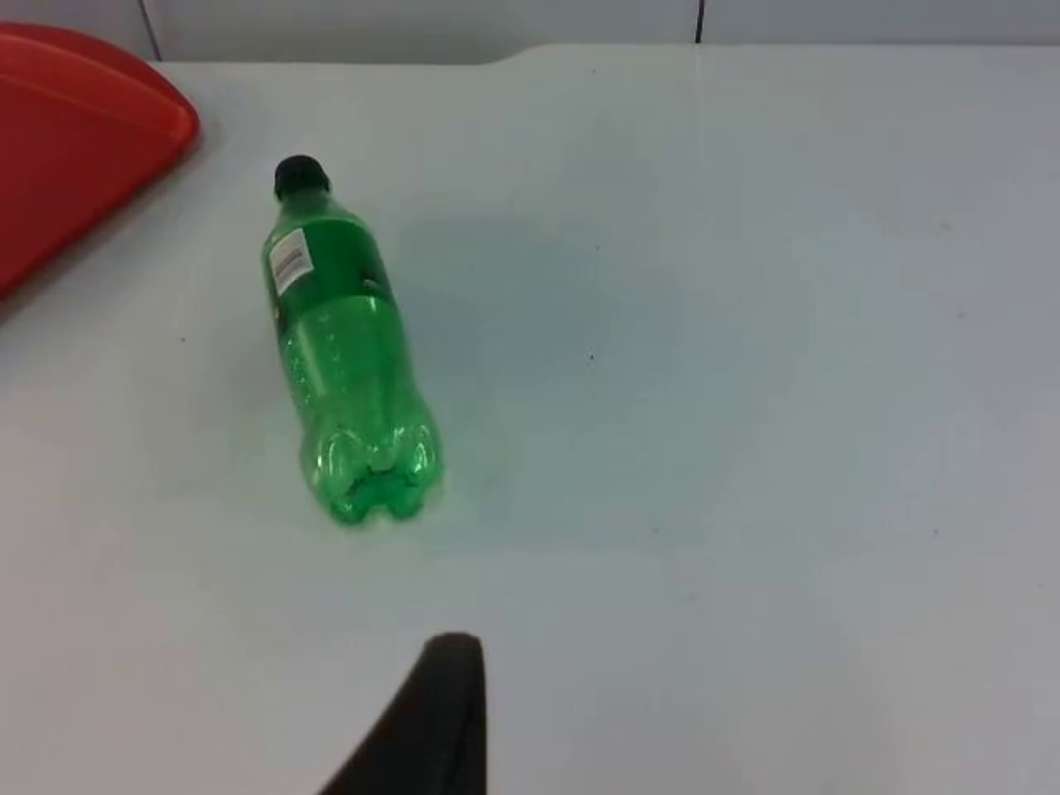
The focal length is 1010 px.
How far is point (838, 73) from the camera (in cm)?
69.8
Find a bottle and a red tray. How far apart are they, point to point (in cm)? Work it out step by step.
Bottle: at (370, 454), depth ~ 43.4 cm
Red tray: at (93, 125), depth ~ 66.5 cm
Difference in the image plane ~ 30.0 cm
Depth difference = 66.5 - 43.4 = 23.1 cm
Total distance = sqrt(difference in the image plane**2 + depth difference**2) = sqrt(30.0**2 + 23.1**2) = 37.9 cm
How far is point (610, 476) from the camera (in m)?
0.480
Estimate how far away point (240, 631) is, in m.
0.431
